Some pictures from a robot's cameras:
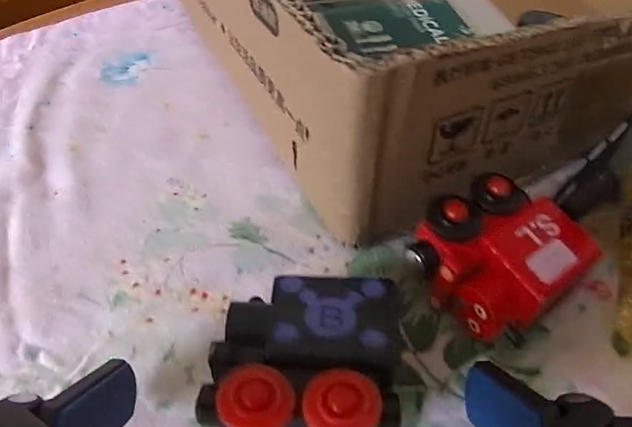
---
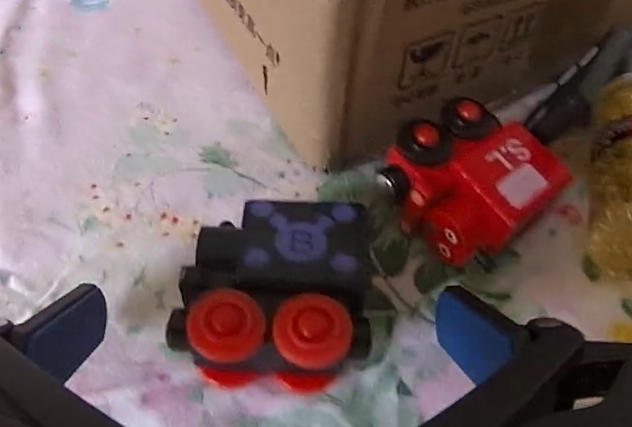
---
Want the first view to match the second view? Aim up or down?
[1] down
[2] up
1
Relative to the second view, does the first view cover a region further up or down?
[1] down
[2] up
2
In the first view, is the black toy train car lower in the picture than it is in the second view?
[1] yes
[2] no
1
